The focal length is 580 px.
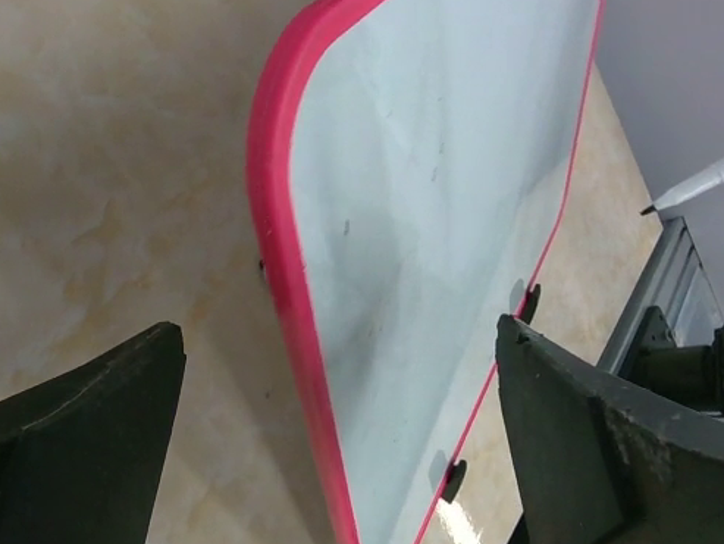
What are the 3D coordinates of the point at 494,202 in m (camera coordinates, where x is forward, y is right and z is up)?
(0.247, 0.056, 0.030)

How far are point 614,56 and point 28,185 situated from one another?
73.5cm

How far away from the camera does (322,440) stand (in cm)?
14.6

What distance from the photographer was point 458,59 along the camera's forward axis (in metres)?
0.155

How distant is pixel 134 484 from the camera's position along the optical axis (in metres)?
0.112

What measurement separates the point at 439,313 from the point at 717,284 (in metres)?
0.764

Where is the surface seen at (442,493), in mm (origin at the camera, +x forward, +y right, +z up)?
(329, 45, -125)

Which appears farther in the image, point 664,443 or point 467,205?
point 467,205

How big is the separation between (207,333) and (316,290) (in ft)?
0.533

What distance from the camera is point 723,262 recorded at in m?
0.801

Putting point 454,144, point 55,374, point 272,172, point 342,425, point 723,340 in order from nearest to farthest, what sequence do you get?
point 272,172 → point 342,425 → point 454,144 → point 55,374 → point 723,340

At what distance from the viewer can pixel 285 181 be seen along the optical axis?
95 millimetres

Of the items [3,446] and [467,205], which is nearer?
[3,446]

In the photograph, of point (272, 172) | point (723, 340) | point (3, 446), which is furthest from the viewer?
point (723, 340)

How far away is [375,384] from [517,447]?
0.050 metres

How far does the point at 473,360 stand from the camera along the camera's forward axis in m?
0.309

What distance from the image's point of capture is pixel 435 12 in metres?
0.133

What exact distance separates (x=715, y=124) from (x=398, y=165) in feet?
2.430

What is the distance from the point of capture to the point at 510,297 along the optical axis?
36.1 cm

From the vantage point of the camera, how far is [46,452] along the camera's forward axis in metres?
0.078

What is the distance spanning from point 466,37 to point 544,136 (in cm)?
17.2

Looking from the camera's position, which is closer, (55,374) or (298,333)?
(298,333)

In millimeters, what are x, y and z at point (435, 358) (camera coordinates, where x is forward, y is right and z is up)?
(227, 28, -34)
